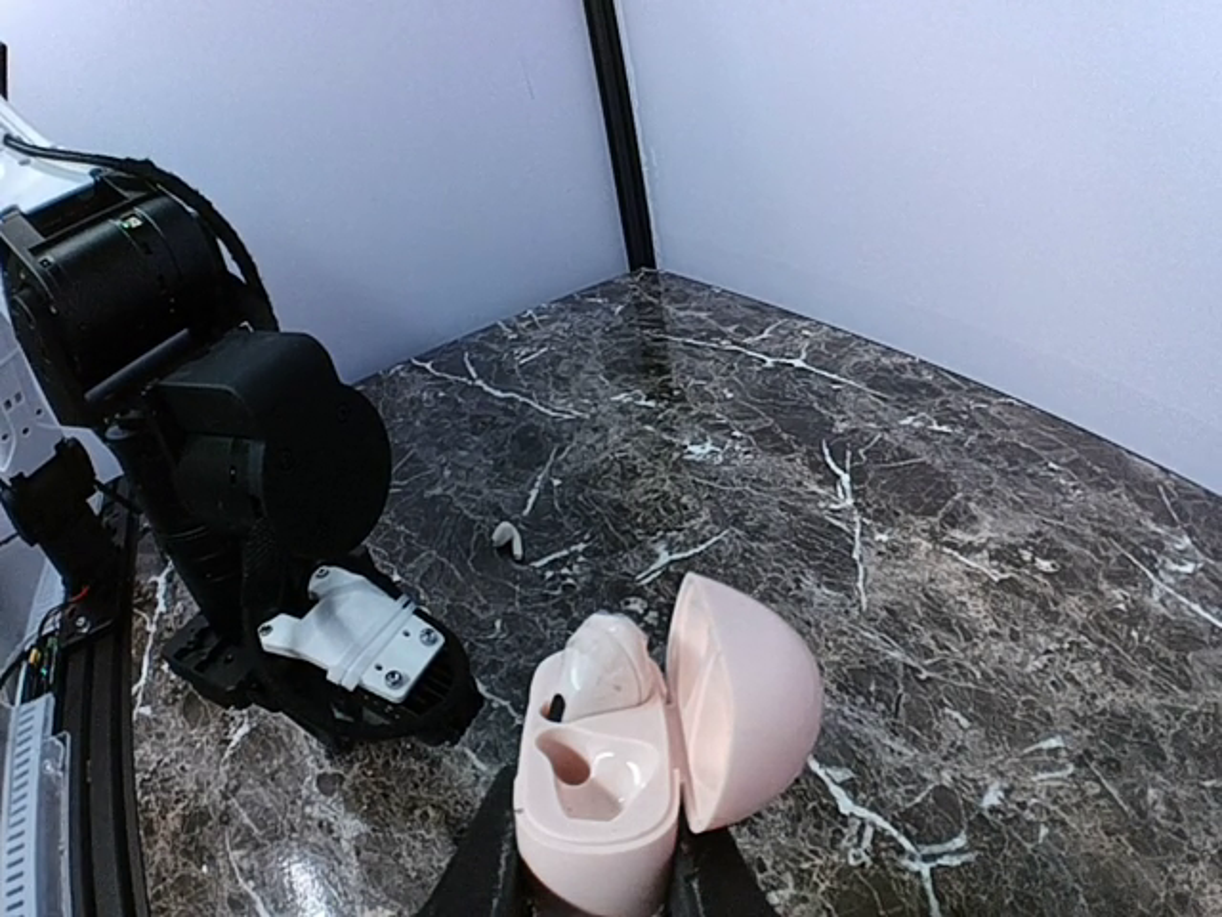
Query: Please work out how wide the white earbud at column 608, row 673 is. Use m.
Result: 0.014
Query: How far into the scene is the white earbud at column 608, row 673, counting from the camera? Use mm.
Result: 89
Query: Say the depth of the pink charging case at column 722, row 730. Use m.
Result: 0.068
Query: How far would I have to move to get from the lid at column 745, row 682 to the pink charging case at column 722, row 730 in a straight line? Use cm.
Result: 0.7
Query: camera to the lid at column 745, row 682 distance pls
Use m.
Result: 0.072
